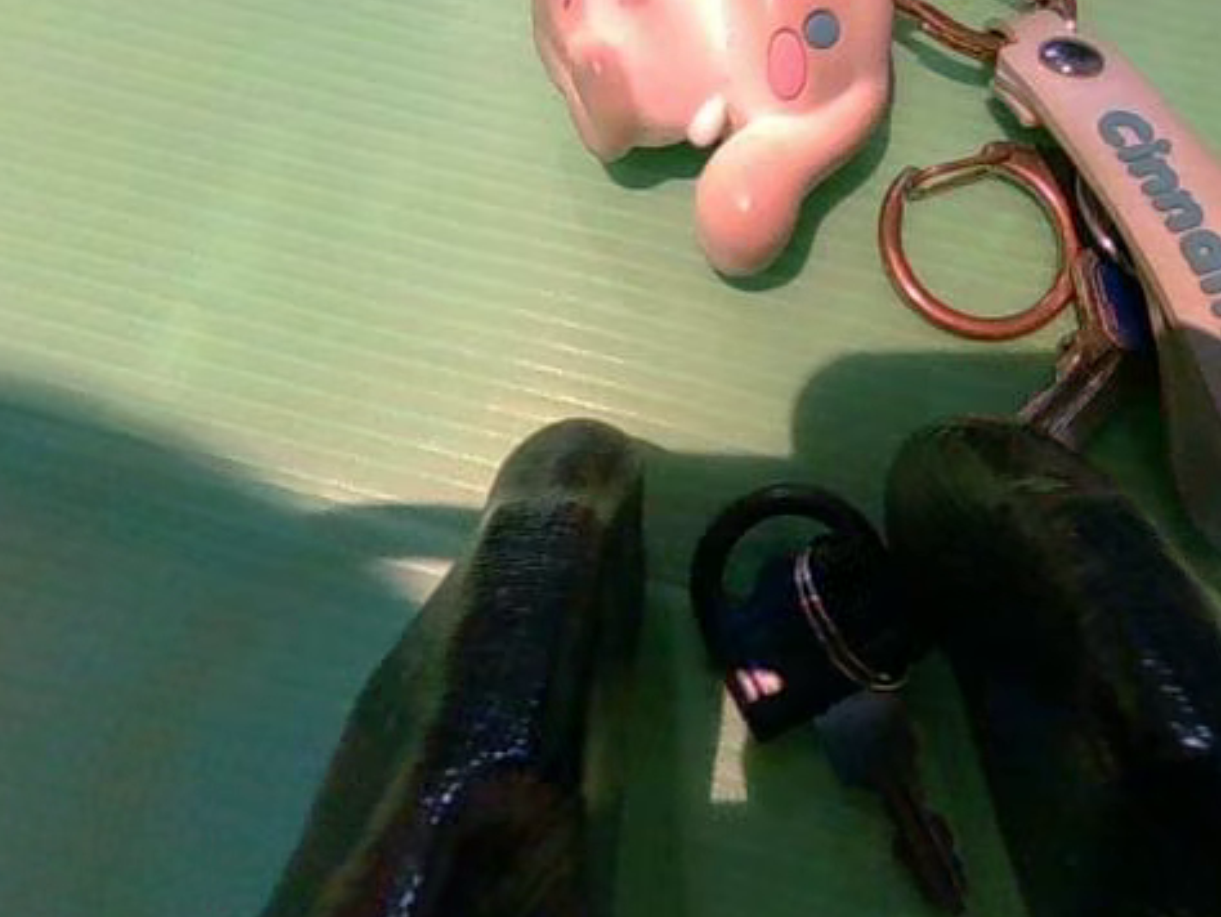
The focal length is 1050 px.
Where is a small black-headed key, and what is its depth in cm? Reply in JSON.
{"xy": [869, 740], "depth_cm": 9.3}
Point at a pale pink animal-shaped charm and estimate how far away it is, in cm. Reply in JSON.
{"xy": [732, 24], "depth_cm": 10.0}
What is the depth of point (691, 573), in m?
0.102
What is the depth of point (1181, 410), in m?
0.098
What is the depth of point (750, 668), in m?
0.096
